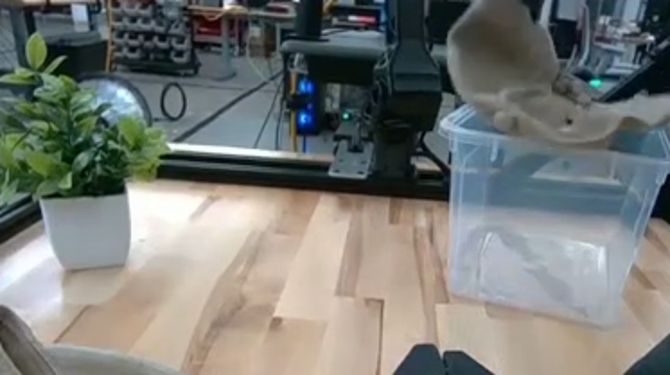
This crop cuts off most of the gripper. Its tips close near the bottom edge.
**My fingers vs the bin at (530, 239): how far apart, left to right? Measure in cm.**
Around 9.7 centimeters to the right.

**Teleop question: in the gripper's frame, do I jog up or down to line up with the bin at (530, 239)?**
Move down.

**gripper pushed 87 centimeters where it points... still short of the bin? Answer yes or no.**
No

